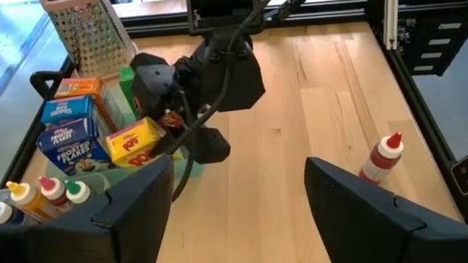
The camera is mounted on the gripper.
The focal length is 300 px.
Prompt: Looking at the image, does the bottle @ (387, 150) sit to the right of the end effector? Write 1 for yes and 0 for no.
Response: 1

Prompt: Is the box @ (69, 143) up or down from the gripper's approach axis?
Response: down

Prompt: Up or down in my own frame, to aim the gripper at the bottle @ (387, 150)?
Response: down

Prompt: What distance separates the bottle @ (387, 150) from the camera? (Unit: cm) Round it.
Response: 38 centimeters

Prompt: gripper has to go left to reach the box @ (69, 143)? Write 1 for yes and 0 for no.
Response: 1

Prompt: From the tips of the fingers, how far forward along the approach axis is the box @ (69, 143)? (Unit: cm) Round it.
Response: 29 centimeters

